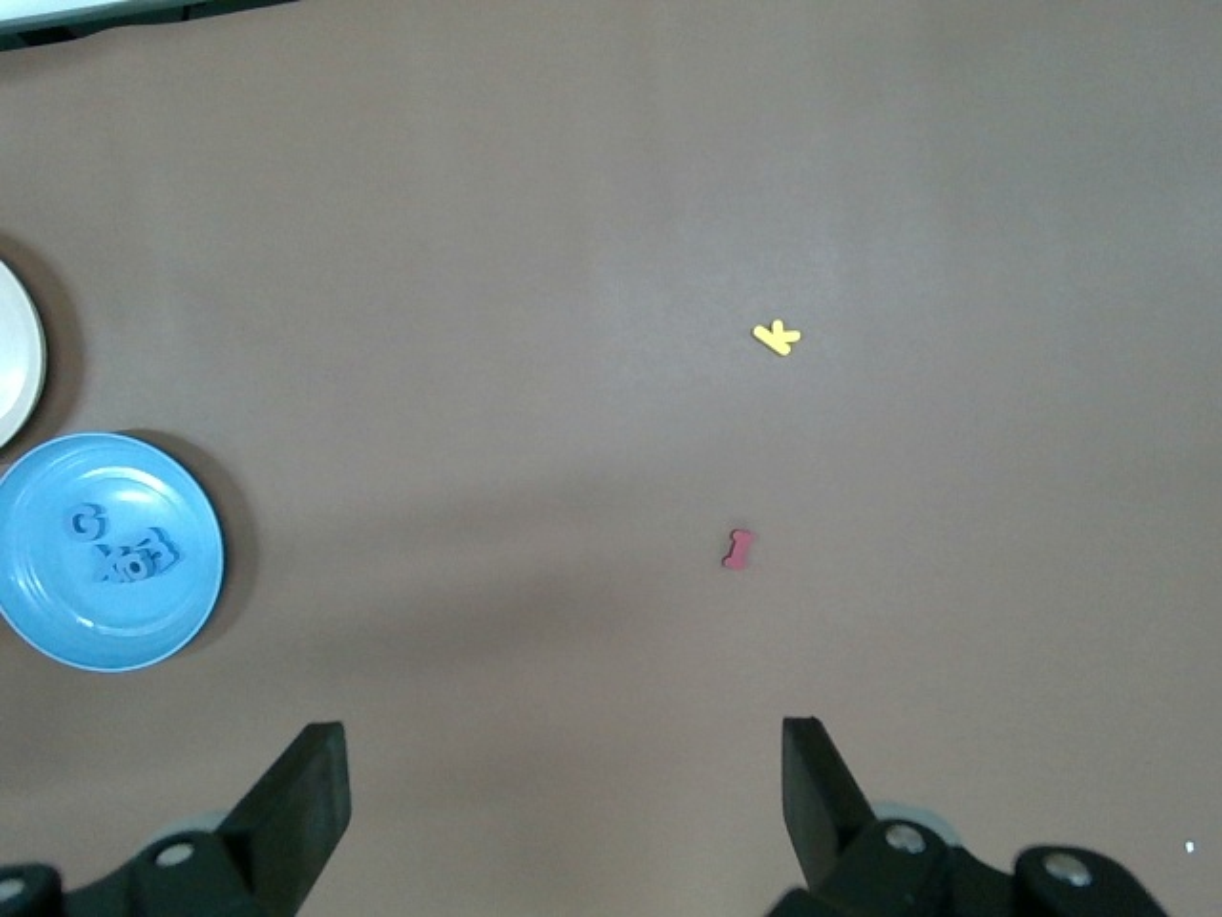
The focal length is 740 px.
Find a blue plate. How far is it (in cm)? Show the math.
Location: (111, 553)
Edges: (111, 434), (111, 671)
Apparent size = 671 − 434 = 237 px
Actual size ≈ 19.8 cm
Depth = focal length × actual size ÷ apparent size = 740 × 19.8 ÷ 237 = 61.8 cm
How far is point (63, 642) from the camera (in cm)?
61.2
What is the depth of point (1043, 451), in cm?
60.0
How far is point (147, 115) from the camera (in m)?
0.588
